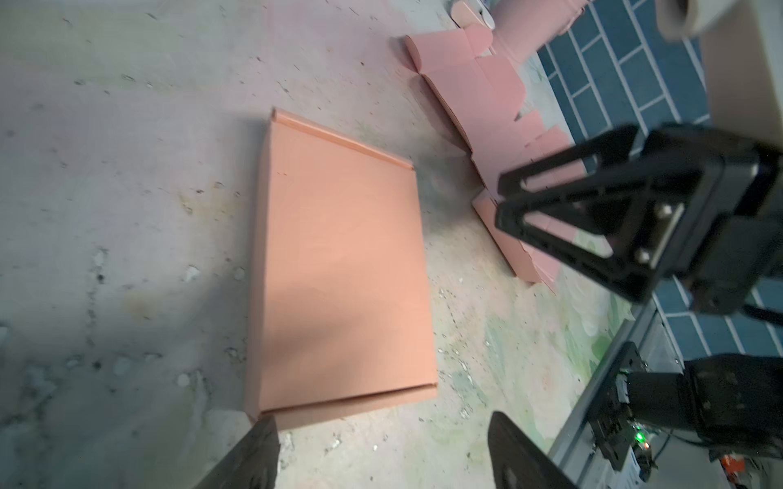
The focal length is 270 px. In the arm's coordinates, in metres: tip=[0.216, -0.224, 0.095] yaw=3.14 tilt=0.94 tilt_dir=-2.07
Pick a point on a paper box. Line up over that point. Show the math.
Paper box: pixel (341, 347)
Where the gripper would land: (324, 410)
Gap right in the image ≈ 0.007 m
Gap up in the image ≈ 0.027 m
Image right, in the arm's axes = (cos(yaw), sin(yaw)) = (cos(3.14), sin(3.14)) = (-1.000, 0.002)
Image up, in the arm's axes = (-sin(yaw), cos(yaw)) = (-0.002, -1.000)
Move = gap right × image right + gap up × image up = 0.007 × (-1.000, 0.002) + 0.027 × (-0.002, -1.000) = (-0.007, -0.027) m
Goal = tip + move = (0.216, -0.224) + (-0.007, -0.027) = (0.209, -0.251) m
Length of the move = √((-0.007)² + (-0.027)²) = 0.028 m
Lined up before the move (within 0.02 m)? 0.028 ≥ 0.02, so no
